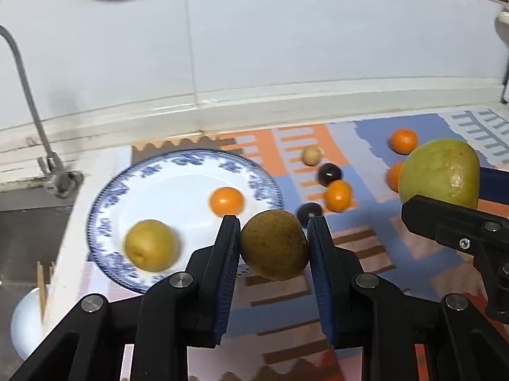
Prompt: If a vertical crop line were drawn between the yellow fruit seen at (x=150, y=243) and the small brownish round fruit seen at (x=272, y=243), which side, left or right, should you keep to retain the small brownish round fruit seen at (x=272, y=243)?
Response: right

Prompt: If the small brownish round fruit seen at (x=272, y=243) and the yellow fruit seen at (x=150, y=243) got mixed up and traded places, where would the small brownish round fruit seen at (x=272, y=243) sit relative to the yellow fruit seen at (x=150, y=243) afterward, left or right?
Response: left

